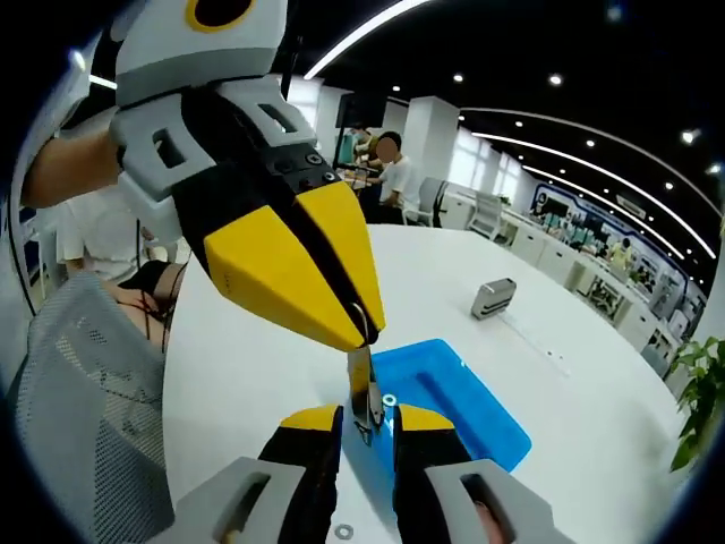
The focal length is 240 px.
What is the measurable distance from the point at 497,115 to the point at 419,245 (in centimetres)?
421.4

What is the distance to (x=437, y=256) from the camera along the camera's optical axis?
66.1cm

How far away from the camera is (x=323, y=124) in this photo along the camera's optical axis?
11.123 feet

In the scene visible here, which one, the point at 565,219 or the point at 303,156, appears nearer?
the point at 303,156

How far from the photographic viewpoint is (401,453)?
6.4cm

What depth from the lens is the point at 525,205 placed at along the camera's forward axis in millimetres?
5059

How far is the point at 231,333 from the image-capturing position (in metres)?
0.278

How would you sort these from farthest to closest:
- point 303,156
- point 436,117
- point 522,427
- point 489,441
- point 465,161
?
1. point 465,161
2. point 436,117
3. point 522,427
4. point 489,441
5. point 303,156

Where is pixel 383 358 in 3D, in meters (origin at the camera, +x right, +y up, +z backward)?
(0.018, -0.073, -0.235)

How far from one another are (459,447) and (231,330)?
30.5 cm

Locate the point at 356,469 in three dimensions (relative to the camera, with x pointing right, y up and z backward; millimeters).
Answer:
(-8, -164, -169)

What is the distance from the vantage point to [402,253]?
630 mm

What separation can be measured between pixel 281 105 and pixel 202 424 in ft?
0.853

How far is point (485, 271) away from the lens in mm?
643

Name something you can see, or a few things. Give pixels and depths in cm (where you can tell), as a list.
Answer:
- small ring (387, 399)
- metal block (493, 297): 39.2 cm
- tweezers (363, 387)

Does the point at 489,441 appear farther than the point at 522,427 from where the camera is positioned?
No

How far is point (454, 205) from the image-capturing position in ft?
9.503

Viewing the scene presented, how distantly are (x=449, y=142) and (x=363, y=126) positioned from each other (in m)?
2.537
